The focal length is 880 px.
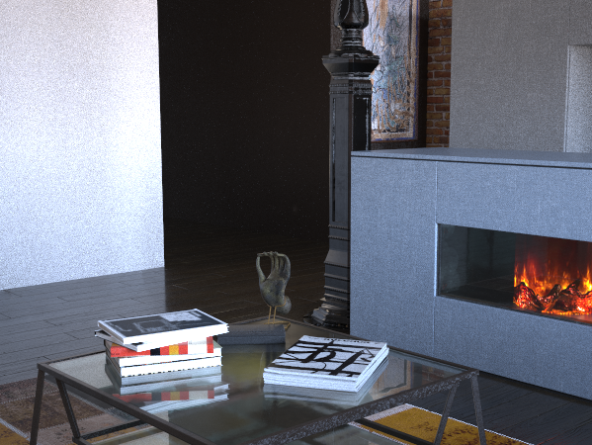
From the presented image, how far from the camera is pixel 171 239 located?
6.97 metres

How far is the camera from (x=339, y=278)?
418 cm

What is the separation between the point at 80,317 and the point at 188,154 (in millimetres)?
3901

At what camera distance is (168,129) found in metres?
8.31

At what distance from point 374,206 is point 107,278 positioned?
2.25 m

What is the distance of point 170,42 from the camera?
26.8ft

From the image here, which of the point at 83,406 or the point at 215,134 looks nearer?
the point at 83,406

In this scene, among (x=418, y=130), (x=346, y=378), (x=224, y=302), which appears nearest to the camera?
(x=346, y=378)

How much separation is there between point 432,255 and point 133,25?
2825 mm

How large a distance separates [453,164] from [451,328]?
0.65 metres

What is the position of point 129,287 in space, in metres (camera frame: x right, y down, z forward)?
(-0.97, 0.38, 5.11)

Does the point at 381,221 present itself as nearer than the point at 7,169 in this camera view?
Yes

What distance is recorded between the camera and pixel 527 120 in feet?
19.1

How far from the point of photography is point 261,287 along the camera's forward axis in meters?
2.51

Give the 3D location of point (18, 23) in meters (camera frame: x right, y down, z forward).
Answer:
(-1.56, -1.12, 4.98)

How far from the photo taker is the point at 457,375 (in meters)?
2.03

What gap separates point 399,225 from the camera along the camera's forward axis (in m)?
3.65

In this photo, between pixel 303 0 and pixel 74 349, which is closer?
pixel 74 349

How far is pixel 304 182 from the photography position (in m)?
6.92

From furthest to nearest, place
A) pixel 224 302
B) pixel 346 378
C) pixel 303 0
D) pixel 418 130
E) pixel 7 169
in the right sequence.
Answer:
pixel 418 130 > pixel 303 0 > pixel 7 169 > pixel 224 302 > pixel 346 378

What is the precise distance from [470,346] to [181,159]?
519 cm

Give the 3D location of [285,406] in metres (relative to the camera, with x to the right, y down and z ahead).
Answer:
(-0.02, 0.39, 1.83)

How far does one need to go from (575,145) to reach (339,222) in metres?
2.28
